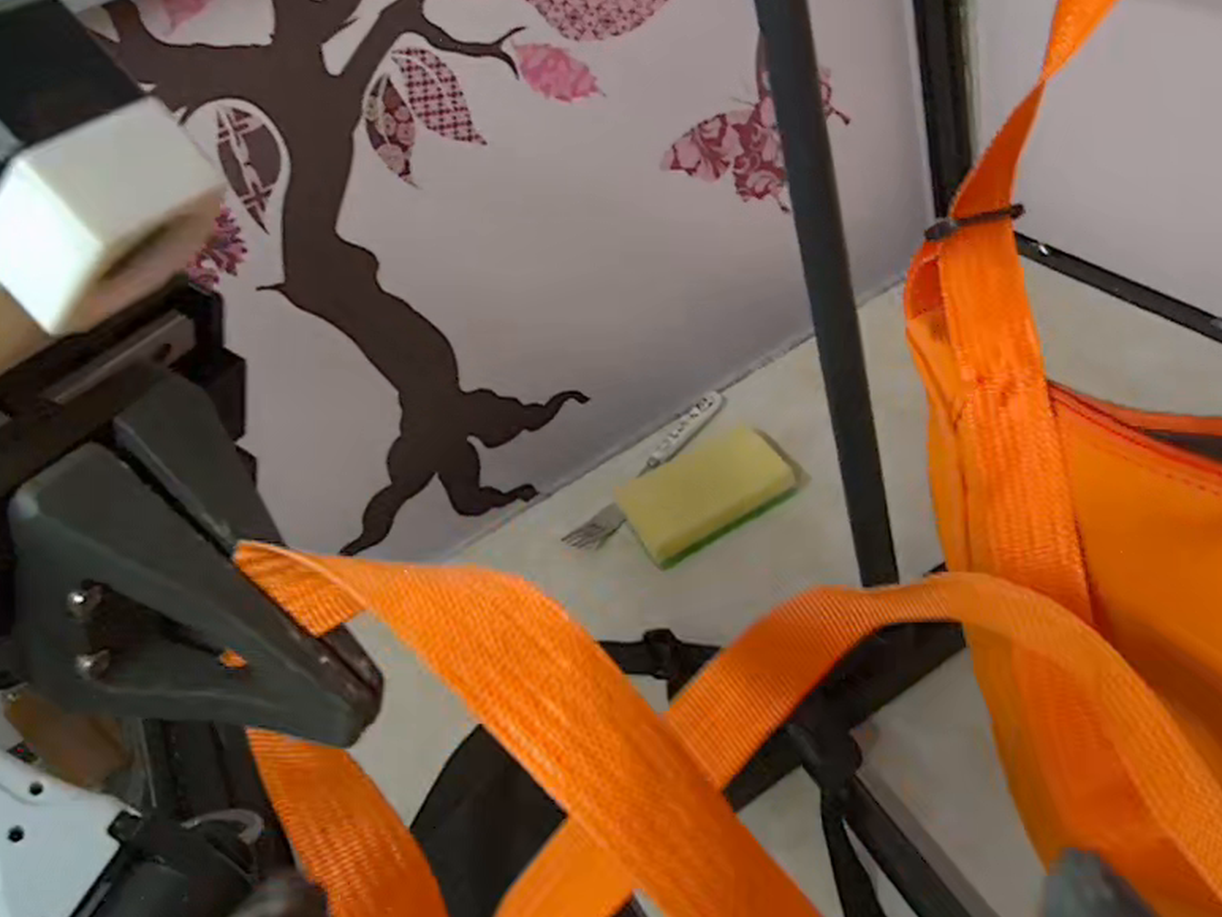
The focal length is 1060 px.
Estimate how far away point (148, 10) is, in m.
0.640
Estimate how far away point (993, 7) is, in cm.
91.1
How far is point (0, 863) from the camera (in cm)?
42.2
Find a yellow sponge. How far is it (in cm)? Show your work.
Position in the image: (683, 504)
Edges: (634, 532), (776, 450)
Size in pixels = sqrt((776 - 634)^2 + (532 - 450)^2) = 164 px
Actual size ≈ 11.9 cm
Depth = focal length * actual size / size in pixels = 1060 * 11.9 / 164 = 76.9 cm
